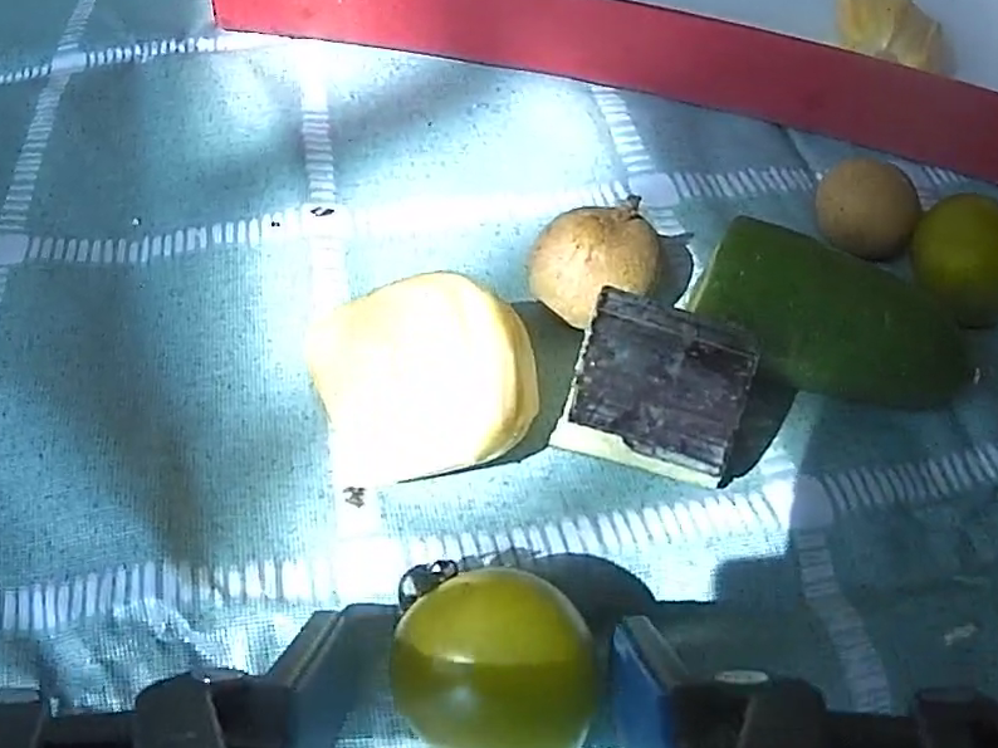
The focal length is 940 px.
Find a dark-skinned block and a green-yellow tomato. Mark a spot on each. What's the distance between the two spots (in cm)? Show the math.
Dark-skinned block: pixel (664, 386), depth: about 17.5 cm
Green-yellow tomato: pixel (493, 687), depth: about 13.3 cm
Gap in the image plane: about 5.5 cm
Depth gap = 17.5 - 13.3 = 4.2 cm
Total distance = sqrt(gap in the image plane^2 + depth gap^2) = sqrt(5.5^2 + 4.2^2) = 6.9 cm
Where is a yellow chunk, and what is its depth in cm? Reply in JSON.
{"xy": [425, 376], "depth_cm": 18.4}
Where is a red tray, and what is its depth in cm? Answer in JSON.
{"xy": [640, 9], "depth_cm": 25.3}
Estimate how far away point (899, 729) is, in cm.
8.8
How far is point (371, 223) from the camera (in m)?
0.242
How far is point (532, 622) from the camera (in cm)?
13.7
